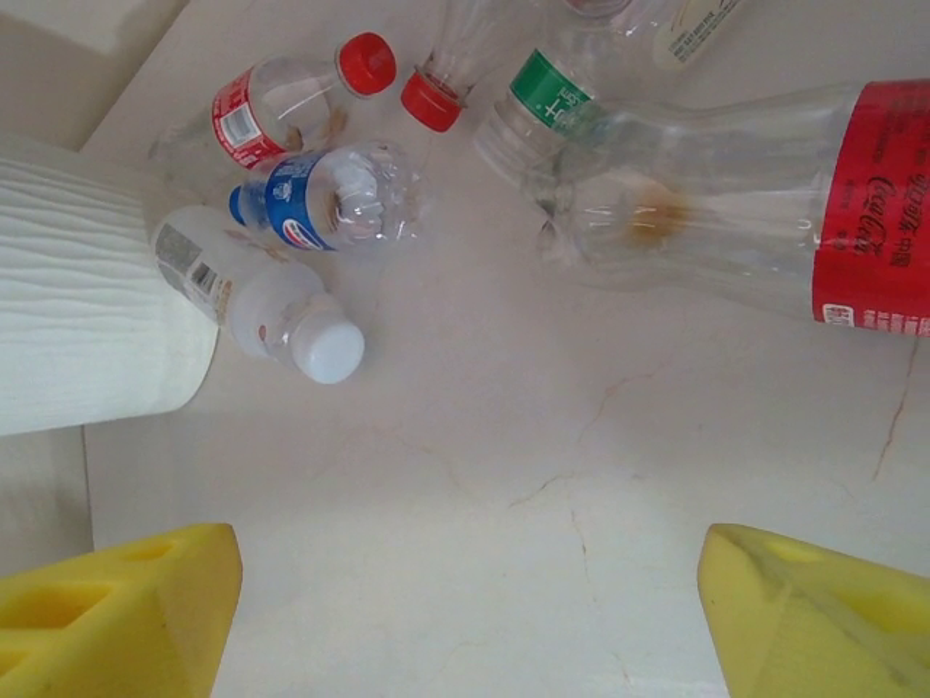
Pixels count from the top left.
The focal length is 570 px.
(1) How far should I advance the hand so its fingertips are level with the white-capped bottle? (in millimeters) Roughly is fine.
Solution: 238
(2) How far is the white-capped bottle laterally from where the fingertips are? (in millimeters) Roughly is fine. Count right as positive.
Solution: -112
